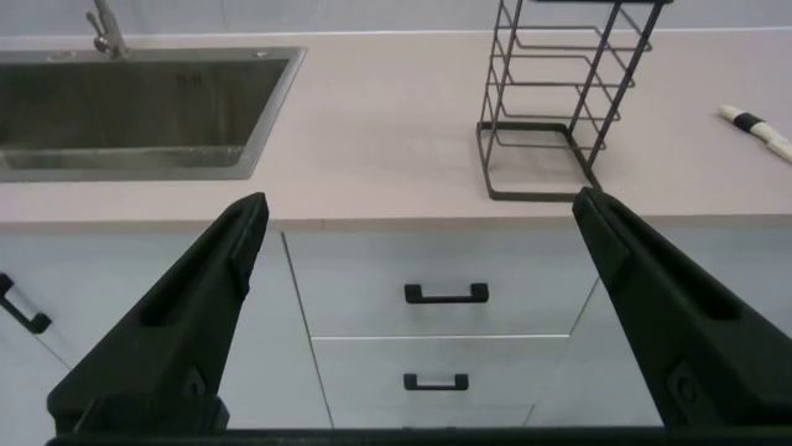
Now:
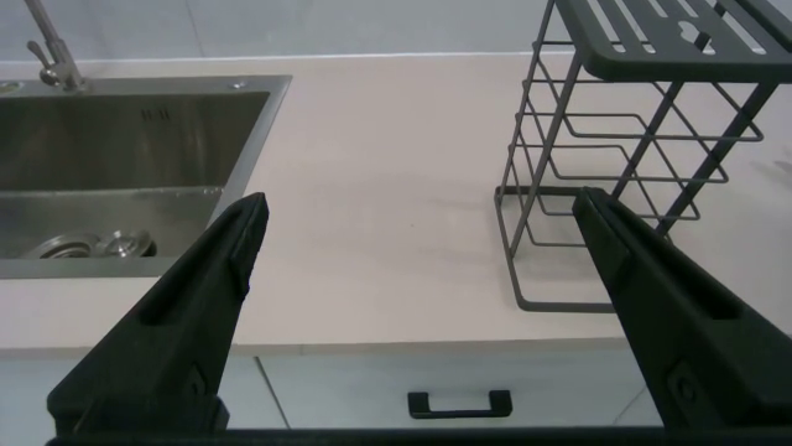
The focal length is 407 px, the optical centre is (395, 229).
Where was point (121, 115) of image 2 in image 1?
[160, 79]
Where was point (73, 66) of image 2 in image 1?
[120, 37]
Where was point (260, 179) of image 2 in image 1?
[283, 118]
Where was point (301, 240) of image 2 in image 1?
[319, 157]
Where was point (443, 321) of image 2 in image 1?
[431, 206]
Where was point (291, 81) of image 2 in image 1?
[307, 51]
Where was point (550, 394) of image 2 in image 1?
[520, 288]
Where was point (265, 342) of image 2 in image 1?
[293, 217]
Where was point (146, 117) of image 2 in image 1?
[181, 81]
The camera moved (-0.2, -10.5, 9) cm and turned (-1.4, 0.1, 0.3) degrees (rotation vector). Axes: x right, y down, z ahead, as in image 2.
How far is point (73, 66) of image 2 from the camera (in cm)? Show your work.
In image 1: (120, 37)
Lens distortion: small
With the camera's turn undone = (120, 37) rotated by (1.4, -0.1, -0.3) degrees = (115, 26)
Parallax in x = 115 - 73 = 42 px
Pixels from centre = 115 - 395 = -280 px
Depth = (focal length * move right - pixels from centre * move ahead) / parallax = (407 * (-0.2) - (-280) * 9) / 42 = (-81.4 - (-2520)) / 42 = 2438.6 / 42 = 58.1 cm
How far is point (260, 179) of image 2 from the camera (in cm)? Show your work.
In image 1: (283, 118)
Lens distortion: small
With the camera's turn undone = (283, 118) rotated by (1.4, -0.1, -0.3) degrees = (281, 108)
Parallax in y = 108 - 179 = -71 px
Pixels from centre = 108 - 229 = -121 px
Depth = (focal length * move down - pixels from centre * move ahead) / parallax = (407 * (-10.5) - (-121) * 9) / (-71) = (-4273.5 - (-1089)) / (-71) = -3184.5 / (-71) = 44.9 cm
